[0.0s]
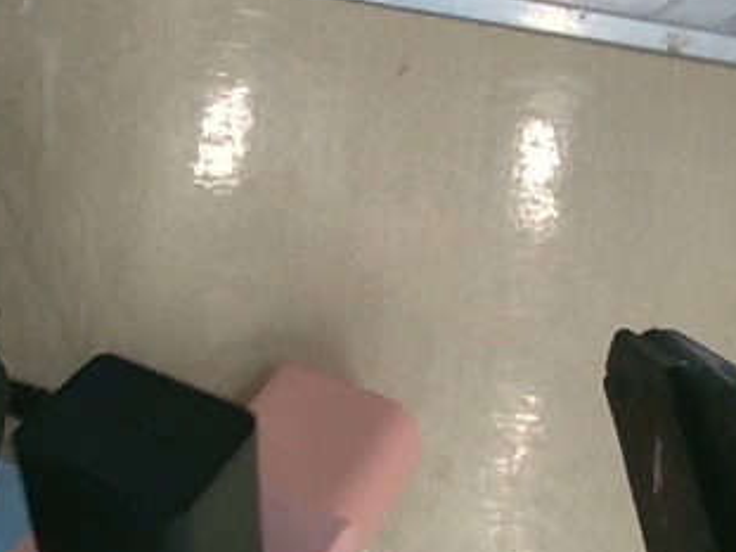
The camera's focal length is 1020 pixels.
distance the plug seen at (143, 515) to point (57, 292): 12.0 centimeters
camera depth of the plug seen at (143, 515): 16.3 centimeters
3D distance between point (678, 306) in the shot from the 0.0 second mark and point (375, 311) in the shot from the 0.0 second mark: 9.4 centimeters
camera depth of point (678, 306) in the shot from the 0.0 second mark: 30.9 centimeters
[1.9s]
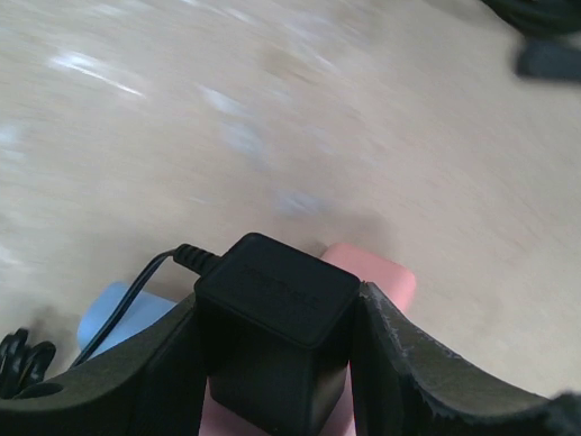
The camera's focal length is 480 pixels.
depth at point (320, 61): 20.9 centimeters
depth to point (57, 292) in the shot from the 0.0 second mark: 26.9 centimeters
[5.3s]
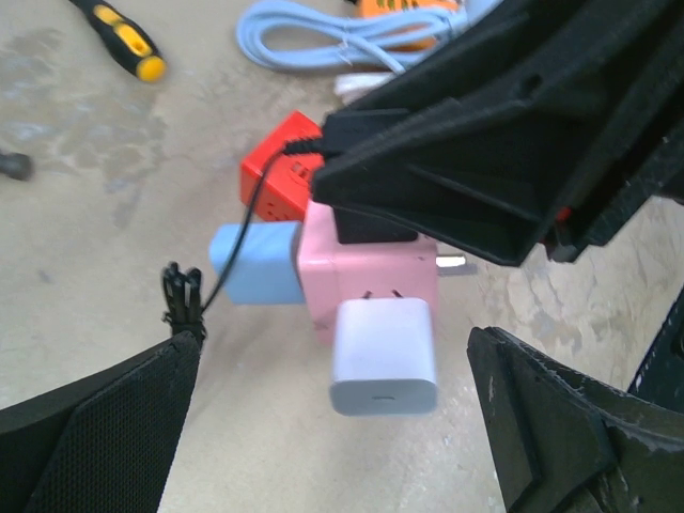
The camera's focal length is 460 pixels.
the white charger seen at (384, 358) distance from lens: 17.6 centimeters
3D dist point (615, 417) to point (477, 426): 27.2 centimeters
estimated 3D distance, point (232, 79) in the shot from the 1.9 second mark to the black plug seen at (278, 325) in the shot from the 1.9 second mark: 12.6 centimeters
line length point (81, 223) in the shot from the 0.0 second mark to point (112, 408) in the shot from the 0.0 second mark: 10.6 centimeters
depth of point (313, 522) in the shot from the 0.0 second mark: 21.3 centimeters
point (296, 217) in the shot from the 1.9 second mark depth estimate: 21.9 centimeters
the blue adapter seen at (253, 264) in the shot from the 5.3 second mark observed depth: 22.1 centimeters
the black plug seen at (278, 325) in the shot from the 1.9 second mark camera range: 11.0 centimeters
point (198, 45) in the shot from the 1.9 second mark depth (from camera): 19.8 centimeters
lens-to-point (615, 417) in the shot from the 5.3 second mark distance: 7.6 centimeters
